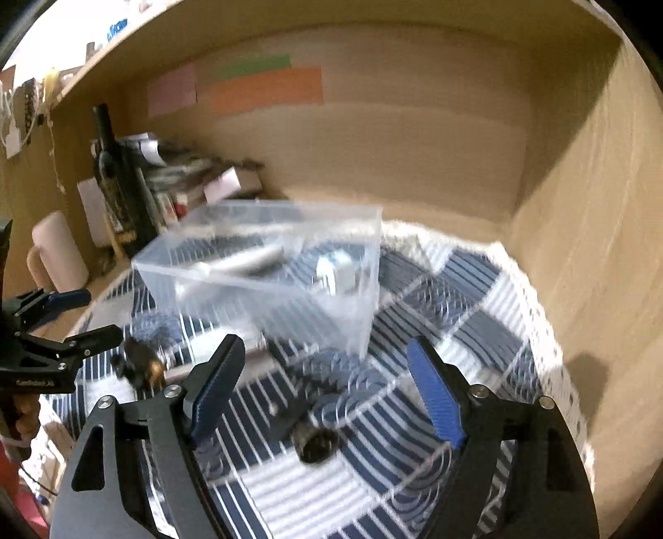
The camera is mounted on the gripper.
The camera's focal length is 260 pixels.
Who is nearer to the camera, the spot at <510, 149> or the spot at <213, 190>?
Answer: The spot at <510, 149>.
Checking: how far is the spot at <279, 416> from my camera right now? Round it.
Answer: 0.18 m.
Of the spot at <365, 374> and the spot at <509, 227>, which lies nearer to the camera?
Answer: The spot at <365, 374>.
